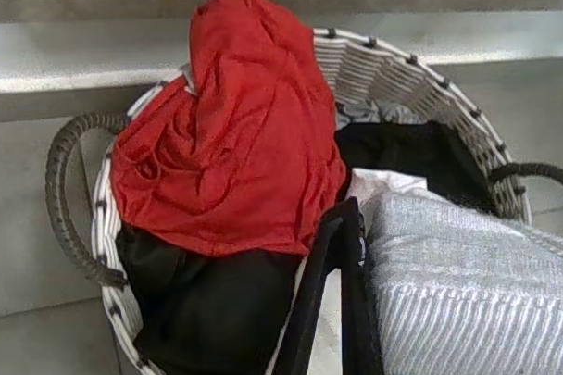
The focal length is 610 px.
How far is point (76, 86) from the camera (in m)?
0.70
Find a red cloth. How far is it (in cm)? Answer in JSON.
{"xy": [228, 169], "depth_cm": 45.9}
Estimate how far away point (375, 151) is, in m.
0.56
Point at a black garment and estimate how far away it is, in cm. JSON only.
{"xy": [216, 299], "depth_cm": 45.4}
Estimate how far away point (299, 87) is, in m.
0.48
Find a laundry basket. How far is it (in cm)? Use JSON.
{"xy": [372, 72], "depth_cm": 58.7}
